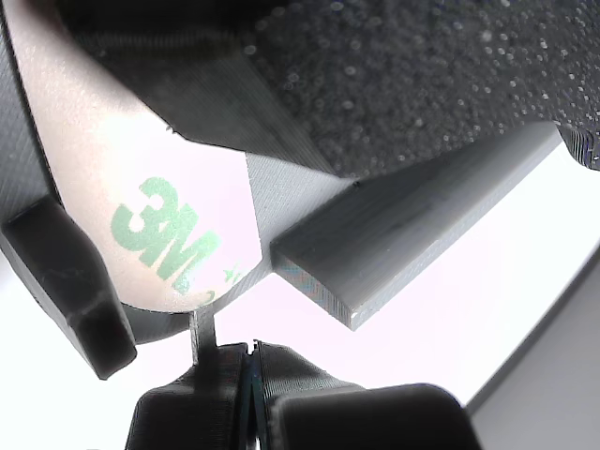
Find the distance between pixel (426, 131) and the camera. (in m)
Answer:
0.065 m.
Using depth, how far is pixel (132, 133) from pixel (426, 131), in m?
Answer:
Close to 0.041 m.
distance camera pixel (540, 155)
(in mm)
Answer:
The camera is 149 mm from pixel (540, 155).
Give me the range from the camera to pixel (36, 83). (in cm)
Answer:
It's about 6.8 cm away.
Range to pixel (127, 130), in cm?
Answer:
Estimated at 8.3 cm.
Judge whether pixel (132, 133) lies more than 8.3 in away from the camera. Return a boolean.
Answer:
False
